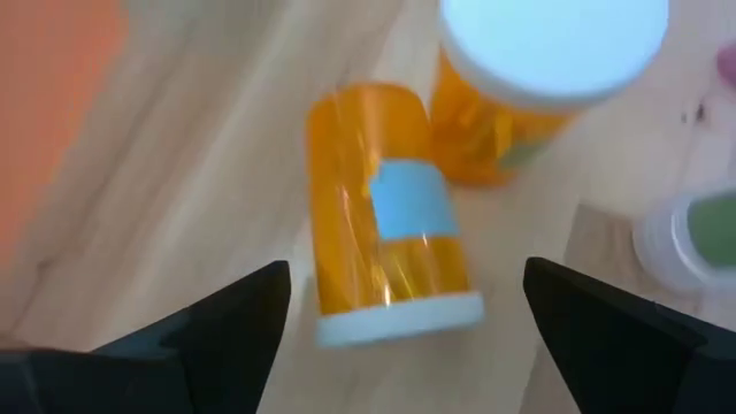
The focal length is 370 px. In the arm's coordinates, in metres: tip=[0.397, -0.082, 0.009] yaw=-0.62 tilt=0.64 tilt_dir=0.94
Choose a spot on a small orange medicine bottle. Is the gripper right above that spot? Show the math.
Small orange medicine bottle: at (385, 248)
Going straight down, the gripper lands at: (405, 275)
Error right in the image ≈ -0.007 m
Error up in the image ≈ 0.003 m
Image right, in the arm's axes = (cos(yaw), sin(yaw)) = (cos(-0.62), sin(-0.62)) = (0.814, -0.581)
Image up, in the arm's axes = (-sin(yaw), cos(yaw)) = (0.581, 0.814)
Move = error right × image right + error up × image up = -0.007 × (0.814, -0.581) + 0.003 × (0.581, 0.814) = (-0.004, 0.007) m
Target = tip + move = (0.397, -0.082) + (-0.004, 0.007) = (0.393, -0.075) m
Distance to move = √((-0.004)² + 0.007²) = 0.008 m
Lined up (within 0.02 m)? 0.008 < 0.02, so yes
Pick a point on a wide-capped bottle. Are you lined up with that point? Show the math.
Wide-capped bottle: at (541, 69)
Going straight down, the gripper lands at: (405, 275)
Error right in the image ≈ 0.023 m
Error up in the image ≈ 0.032 m
Image right, in the arm's axes = (cos(yaw), sin(yaw)) = (cos(-0.62), sin(-0.62)) = (0.814, -0.581)
Image up, in the arm's axes = (-sin(yaw), cos(yaw)) = (0.581, 0.814)
Move = error right × image right + error up × image up = 0.023 × (0.814, -0.581) + 0.032 × (0.581, 0.814) = (0.037, 0.013) m
Target = tip + move = (0.397, -0.082) + (0.037, 0.013) = (0.434, -0.069) m
Distance to move = √(0.037² + 0.013²) = 0.039 m
Lined up (within 0.02 m)? 0.039 ≥ 0.02, so no
